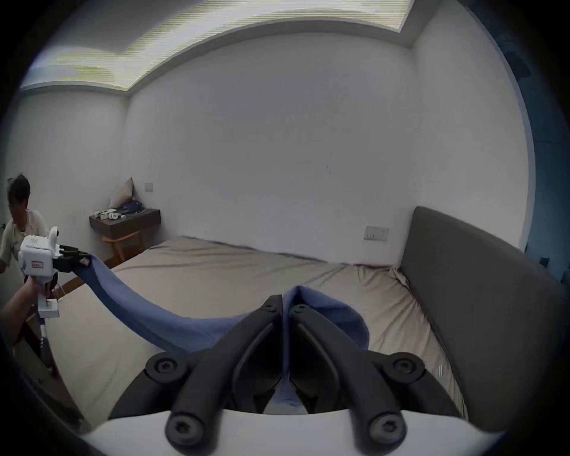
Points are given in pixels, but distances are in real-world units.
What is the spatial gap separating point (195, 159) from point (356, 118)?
1.266 metres

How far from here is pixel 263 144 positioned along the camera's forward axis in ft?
3.529

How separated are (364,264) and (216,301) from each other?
3.376 feet

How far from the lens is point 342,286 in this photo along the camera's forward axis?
0.909 m

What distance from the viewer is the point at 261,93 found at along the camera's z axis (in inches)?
37.77

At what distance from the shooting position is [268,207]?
47.19 inches

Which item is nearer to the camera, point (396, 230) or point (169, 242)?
point (396, 230)

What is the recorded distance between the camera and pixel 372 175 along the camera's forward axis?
976 millimetres

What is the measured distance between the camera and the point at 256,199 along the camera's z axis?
1.199m

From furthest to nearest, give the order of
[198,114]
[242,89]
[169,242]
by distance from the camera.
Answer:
[169,242] > [198,114] > [242,89]

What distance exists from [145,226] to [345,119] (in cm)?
194.6

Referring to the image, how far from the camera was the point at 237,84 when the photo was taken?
0.963 meters

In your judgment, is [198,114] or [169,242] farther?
[169,242]

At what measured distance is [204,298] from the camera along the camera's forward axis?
0.727m

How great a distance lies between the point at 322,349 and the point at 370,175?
1140 millimetres

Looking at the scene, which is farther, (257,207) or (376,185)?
(257,207)

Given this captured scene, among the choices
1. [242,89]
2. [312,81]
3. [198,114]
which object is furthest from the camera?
[198,114]

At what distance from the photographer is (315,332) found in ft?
0.228

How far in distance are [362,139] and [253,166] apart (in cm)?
77.2

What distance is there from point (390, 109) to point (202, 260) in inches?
65.54

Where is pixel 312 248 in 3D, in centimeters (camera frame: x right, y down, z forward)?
(20.4, 14.7, 121.5)

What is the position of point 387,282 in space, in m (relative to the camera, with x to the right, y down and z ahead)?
(0.670, 0.354, 0.935)

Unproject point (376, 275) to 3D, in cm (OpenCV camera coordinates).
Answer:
(62.5, 32.3, 101.9)
